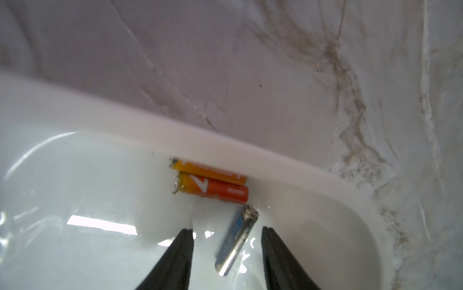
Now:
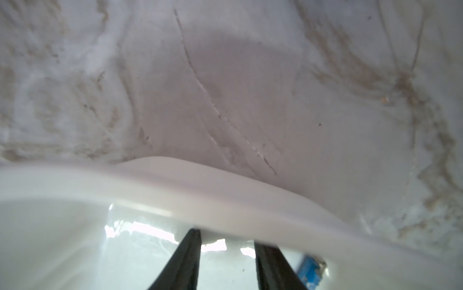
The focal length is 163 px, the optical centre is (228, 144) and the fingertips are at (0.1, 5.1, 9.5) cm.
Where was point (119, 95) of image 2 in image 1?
[9, 30]
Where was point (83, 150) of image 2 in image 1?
out of view
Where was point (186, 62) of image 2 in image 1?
[107, 0]
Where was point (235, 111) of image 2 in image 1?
[172, 65]
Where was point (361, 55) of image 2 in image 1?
[297, 19]
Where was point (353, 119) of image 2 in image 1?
[290, 82]
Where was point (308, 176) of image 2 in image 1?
[250, 136]
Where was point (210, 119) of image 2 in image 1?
[143, 72]
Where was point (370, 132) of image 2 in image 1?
[304, 95]
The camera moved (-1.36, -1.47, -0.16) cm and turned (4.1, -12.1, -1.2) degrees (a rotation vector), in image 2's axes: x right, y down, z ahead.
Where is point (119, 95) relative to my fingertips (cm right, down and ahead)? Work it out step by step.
Match in image 1: (9, 30)
Lens distortion: small
With the camera's turn undone = (9, 30) rotated by (-4.1, 12.1, 1.2) degrees = (93, 64)
Disparity in y = 64 - 95 = -31 px
Pixels from centre = 64 - 144 = -80 px
Depth = (focal length * move down - pixels from centre * move ahead) / disparity = (163 * (-1.47) - (-80) * (-0.16)) / (-31) = (-239.61 - 12.8) / (-31) = -252.41 / (-31) = 8.1 cm
Right of the camera ~ -5.5 cm
Down from the camera ~ -2.3 cm
Offset = (right, down, depth) - fingertips = (-5.5, -2.3, 8.1) - (0.1, 5.1, 9.5) = (-5.6, -7.4, -1.4) cm
Between the fingers? no
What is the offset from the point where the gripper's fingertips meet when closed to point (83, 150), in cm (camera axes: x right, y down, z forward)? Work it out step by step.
Match in image 1: out of view, so can't triangulate
Depth ~ 9.0 cm
Right of the camera = (x - centre x) * depth / focal length = (83 - 228) * 9.0 / 163 = -8.0 cm
Down from the camera = (y - centre y) * depth / focal length = (150 - 144) * 9.0 / 163 = 0.3 cm
Offset = (right, down, depth) - fingertips = (-8.0, 0.3, 9.0) - (0.1, 5.1, 9.5) = (-8.1, -4.8, -0.5) cm
Between the fingers? no
